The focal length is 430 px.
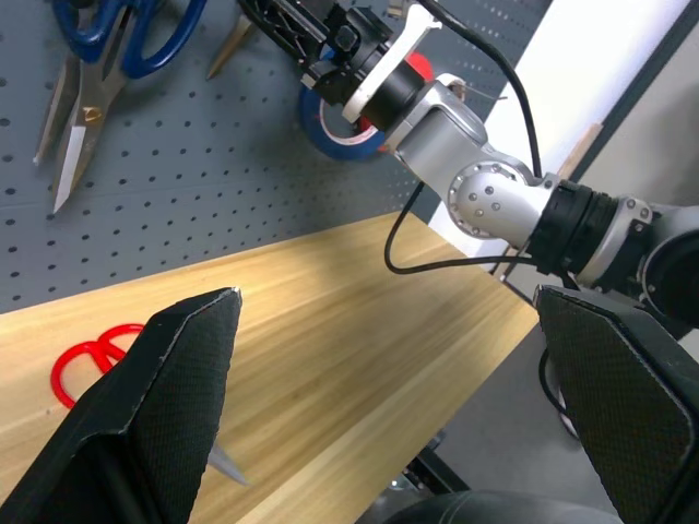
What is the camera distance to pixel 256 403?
1.190ft

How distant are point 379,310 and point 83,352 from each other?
304 mm

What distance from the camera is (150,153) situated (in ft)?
1.099

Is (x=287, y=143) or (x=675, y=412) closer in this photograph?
(x=675, y=412)

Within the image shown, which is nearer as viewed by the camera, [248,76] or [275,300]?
[248,76]

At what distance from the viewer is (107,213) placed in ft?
1.125

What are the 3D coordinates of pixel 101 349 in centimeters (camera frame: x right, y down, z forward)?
(-19.5, 6.7, 33.9)

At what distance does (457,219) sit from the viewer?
0.996 feet

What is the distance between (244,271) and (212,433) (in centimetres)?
40.4

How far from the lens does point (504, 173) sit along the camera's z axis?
0.926ft

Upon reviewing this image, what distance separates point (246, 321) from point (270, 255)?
114 millimetres

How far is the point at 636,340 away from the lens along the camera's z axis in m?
0.070

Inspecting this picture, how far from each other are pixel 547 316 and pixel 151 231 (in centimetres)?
36.7

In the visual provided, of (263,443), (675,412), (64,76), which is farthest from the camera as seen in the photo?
(263,443)

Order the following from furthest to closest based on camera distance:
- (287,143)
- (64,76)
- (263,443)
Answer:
1. (287,143)
2. (263,443)
3. (64,76)

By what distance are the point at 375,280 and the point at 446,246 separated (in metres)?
0.204

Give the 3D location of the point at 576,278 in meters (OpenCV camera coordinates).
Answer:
(0.155, 0.009, 0.289)

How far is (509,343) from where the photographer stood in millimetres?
567

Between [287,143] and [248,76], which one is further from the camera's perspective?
[287,143]

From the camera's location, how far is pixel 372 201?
0.654 m

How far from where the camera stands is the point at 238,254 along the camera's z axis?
1.629 feet

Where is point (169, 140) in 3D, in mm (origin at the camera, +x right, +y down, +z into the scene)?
(-140, -100, 339)

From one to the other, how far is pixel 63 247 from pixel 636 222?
16.10 inches
